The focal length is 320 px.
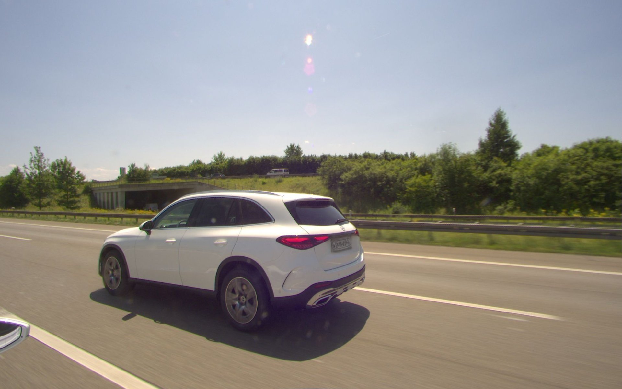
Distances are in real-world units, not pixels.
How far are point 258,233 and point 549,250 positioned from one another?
32.3 feet

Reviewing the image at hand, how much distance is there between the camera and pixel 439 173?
1263 inches

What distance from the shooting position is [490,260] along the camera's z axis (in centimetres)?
841

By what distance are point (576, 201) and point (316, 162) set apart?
4736 centimetres

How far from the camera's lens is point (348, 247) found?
121 inches

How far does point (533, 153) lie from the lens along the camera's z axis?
31.9m

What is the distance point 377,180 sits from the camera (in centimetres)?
3846

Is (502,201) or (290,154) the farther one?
(290,154)

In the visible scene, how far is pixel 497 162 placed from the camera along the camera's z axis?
3136cm

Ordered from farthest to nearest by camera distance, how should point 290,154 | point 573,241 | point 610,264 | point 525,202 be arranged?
point 290,154
point 525,202
point 573,241
point 610,264

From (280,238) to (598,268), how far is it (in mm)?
7872

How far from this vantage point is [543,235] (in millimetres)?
9953

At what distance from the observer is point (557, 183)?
87.3ft

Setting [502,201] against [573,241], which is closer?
[573,241]

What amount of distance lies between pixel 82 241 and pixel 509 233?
618 inches

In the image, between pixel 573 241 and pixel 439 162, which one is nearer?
pixel 573 241

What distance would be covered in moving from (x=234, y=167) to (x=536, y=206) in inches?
2551

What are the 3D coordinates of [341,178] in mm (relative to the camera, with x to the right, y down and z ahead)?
(3809, -2738, 40342)

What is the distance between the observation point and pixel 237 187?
5462cm

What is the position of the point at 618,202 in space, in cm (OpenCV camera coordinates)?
(2264, 16, 2341)

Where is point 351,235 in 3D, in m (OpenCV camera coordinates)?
(0.40, 0.33, 3.16)

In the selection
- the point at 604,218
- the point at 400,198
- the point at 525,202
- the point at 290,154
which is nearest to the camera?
the point at 604,218

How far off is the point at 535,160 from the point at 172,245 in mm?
34757
